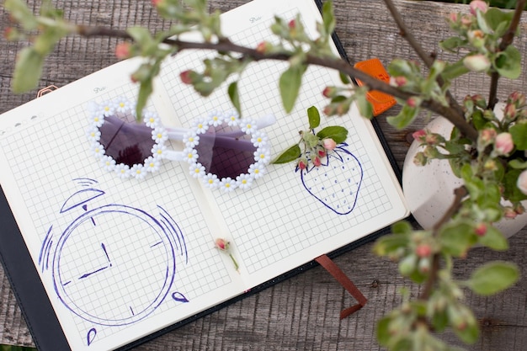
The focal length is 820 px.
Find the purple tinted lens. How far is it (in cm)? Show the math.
Location: (226, 151)
Opposite edges: (199, 143), (253, 161)
Size in pixels = √((253 - 199)² + (161 - 143)²) = 57 px
Physical size ≈ 4.6 cm
Distance from the camera = focal length · physical size / size in pixels = 820 · 4.6 / 57 = 66.2 cm
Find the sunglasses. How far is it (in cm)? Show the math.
Location: (202, 150)
Opposite edges: (87, 133), (269, 155)
Size in pixels = √((269 - 87)² + (155 - 133)²) = 183 px
Physical size ≈ 14.8 cm
Distance from the camera = focal length · physical size / size in pixels = 820 · 14.8 / 183 = 66.3 cm
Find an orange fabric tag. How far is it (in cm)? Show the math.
Location: (375, 94)
Opposite edges: (369, 60), (383, 111)
Size in pixels = √((383 - 369)² + (111 - 60)²) = 53 px
Physical size ≈ 4.3 cm
Distance from the camera = focal length · physical size / size in pixels = 820 · 4.3 / 53 = 66.5 cm
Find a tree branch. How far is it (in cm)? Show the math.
Location: (310, 60)
Opposite edges: (81, 26), (475, 130)
Size in pixels = √((475 - 81)² + (130 - 26)²) = 407 px
Physical size ≈ 23.4 cm
Distance from the camera = focal length · physical size / size in pixels = 820 · 23.4 / 407 = 47.1 cm
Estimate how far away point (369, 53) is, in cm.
69.7
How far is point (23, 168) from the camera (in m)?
0.678
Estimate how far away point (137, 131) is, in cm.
66.9
